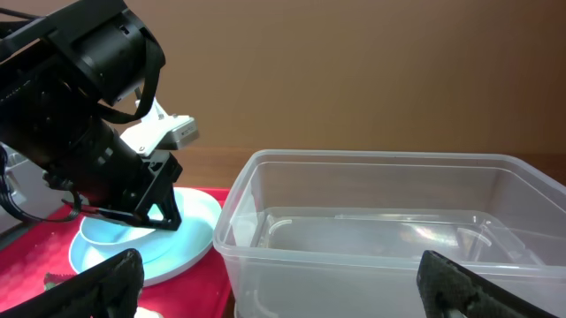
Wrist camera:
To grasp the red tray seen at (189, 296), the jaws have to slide left.
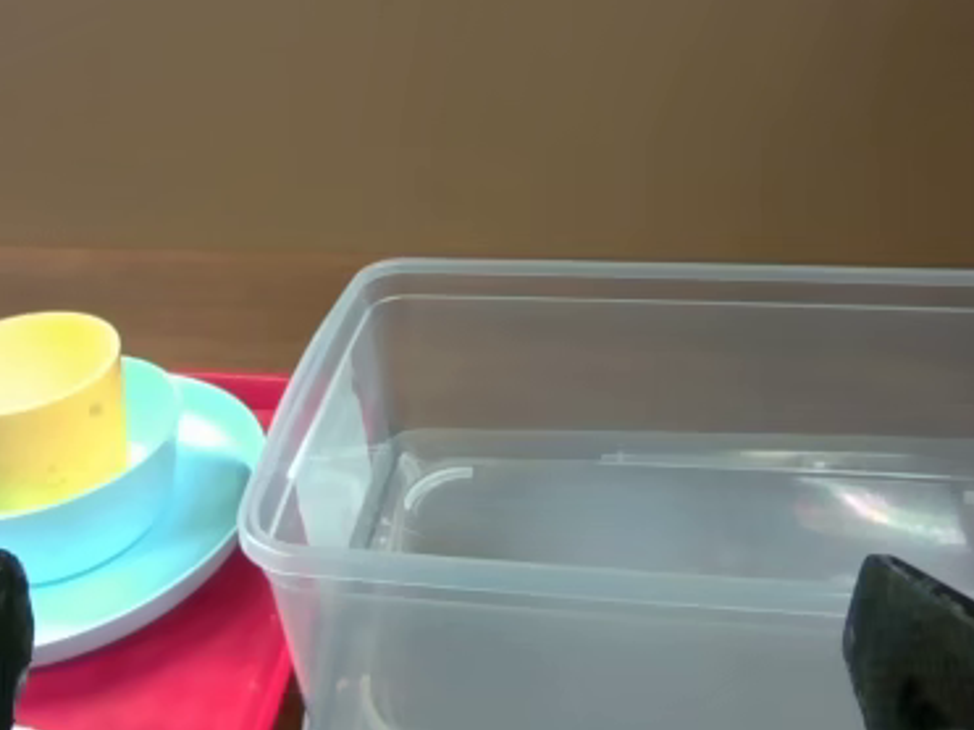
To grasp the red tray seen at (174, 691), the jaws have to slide left.
